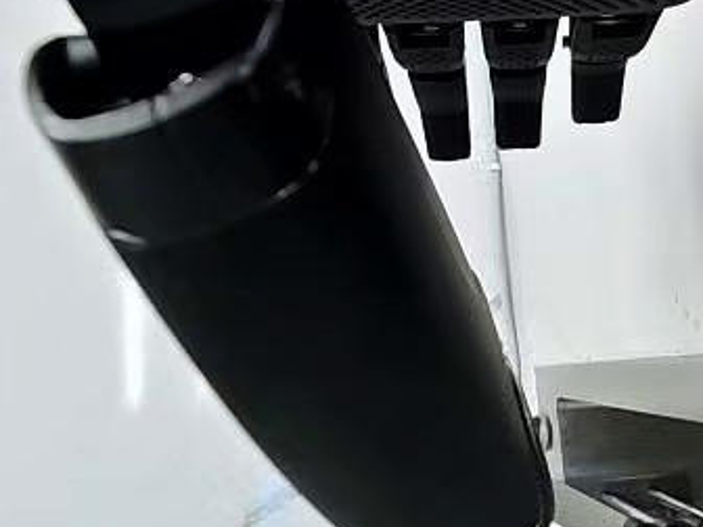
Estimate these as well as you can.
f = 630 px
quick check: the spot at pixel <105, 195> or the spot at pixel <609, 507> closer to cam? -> The spot at pixel <105, 195>, I think.
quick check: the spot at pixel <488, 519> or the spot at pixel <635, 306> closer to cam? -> The spot at pixel <488, 519>, I think.
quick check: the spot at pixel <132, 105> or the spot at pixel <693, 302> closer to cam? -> The spot at pixel <132, 105>, I think.
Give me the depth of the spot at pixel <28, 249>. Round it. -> That's 63 cm.
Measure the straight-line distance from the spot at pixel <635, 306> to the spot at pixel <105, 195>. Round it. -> approx 32 cm
